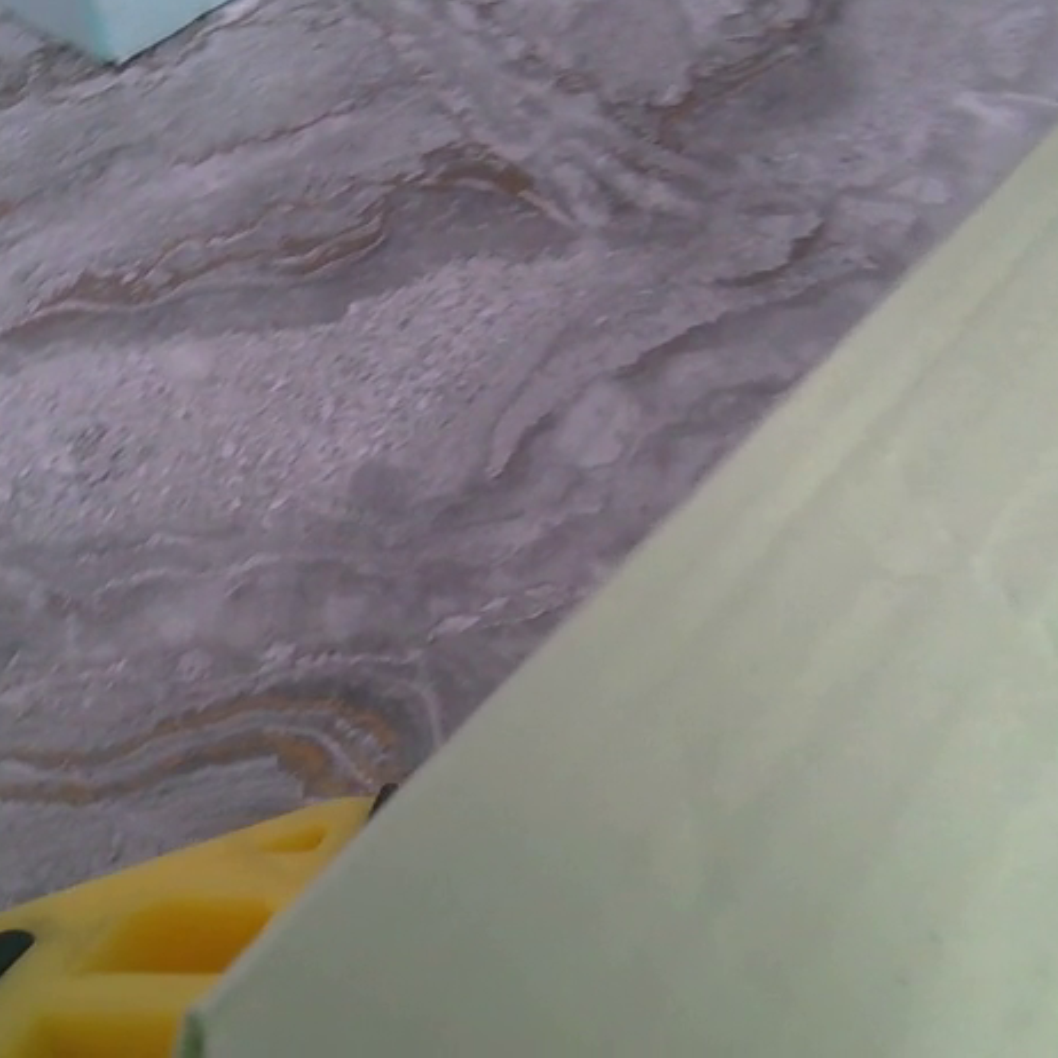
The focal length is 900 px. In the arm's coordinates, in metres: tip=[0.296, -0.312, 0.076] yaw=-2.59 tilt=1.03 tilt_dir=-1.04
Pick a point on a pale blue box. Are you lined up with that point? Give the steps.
Pale blue box: at (113, 5)
Going straight down, the gripper lands at: (500, 937)
Gap right in the picture ≈ -0.109 m
Gap up in the picture ≈ 0.230 m
Picture right, in the arm's axes = (cos(yaw), sin(yaw)) = (cos(-2.59), sin(-2.59)) = (-0.852, -0.524)
Picture up, in the arm's axes = (-sin(yaw), cos(yaw)) = (0.524, -0.852)
Move = gap right × picture right + gap up × picture up = -0.109 × (-0.852, -0.524) + 0.230 × (0.524, -0.852) = (0.213, -0.139) m
Target = tip + move = (0.296, -0.312) + (0.213, -0.139) = (0.509, -0.451) m
Distance to move = √(0.213² + (-0.139)²) = 0.254 m
Lined up (within 0.02 m)? 0.254 ≥ 0.02, so no
